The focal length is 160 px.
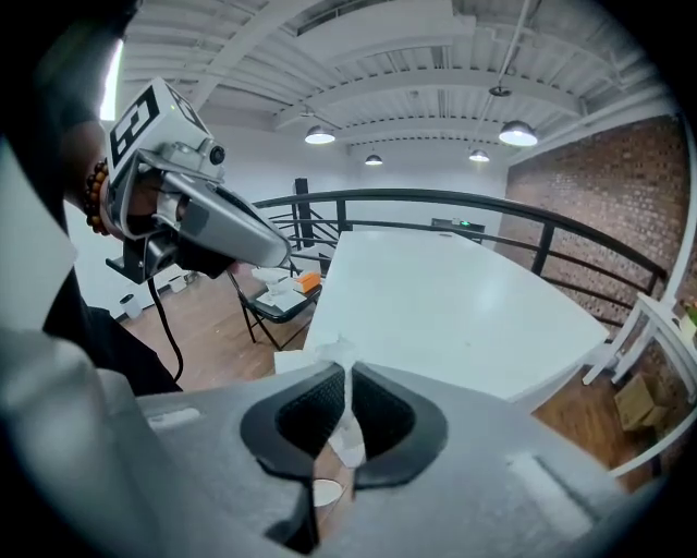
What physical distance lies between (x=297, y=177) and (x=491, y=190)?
5.569 meters

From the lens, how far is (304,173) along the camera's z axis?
147.63 inches

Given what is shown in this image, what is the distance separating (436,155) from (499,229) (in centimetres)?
305.1

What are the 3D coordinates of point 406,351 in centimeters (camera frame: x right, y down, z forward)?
(6.8, 8.5, 18.5)

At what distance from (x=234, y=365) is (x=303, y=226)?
91.70 inches

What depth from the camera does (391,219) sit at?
5.434m

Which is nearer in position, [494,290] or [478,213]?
[494,290]

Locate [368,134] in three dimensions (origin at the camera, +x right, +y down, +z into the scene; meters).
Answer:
(0.466, -3.829, 3.452)

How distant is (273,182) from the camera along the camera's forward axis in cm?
314.5

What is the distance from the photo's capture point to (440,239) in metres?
0.653

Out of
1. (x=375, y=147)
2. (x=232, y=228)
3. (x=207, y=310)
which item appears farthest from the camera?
(x=375, y=147)

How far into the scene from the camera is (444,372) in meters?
0.154

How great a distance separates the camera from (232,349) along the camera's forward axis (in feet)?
3.432

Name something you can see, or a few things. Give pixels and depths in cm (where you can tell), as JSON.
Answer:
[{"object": "black railing", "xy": [457, 202], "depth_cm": 80.2}, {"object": "table", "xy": [457, 306], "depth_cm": 25.3}, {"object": "white tissue", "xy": [345, 422]}]

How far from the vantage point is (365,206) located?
5.555 meters

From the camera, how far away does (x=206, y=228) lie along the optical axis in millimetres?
87

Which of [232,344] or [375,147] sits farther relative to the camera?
[375,147]

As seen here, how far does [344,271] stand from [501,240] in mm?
1017
